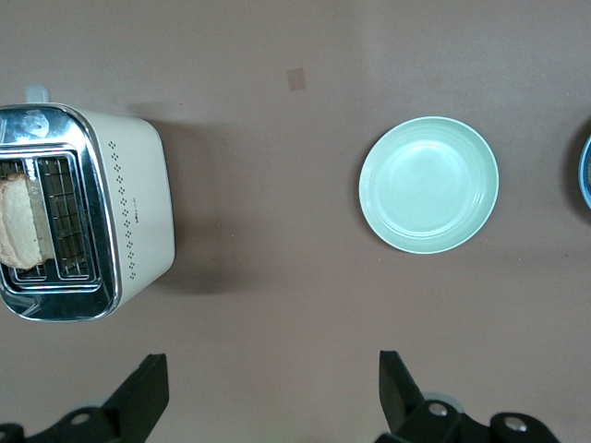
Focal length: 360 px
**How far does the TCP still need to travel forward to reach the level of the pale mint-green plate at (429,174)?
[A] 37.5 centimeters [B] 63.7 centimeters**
A

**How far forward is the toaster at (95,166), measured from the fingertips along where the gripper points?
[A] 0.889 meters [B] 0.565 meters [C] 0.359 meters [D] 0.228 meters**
D

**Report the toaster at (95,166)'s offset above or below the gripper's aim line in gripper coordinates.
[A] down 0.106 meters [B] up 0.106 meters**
B

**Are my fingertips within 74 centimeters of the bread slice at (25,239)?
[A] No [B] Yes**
B

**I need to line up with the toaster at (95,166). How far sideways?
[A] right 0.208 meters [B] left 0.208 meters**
B

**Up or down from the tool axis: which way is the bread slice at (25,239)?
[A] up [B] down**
A

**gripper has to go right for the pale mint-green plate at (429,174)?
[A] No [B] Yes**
B

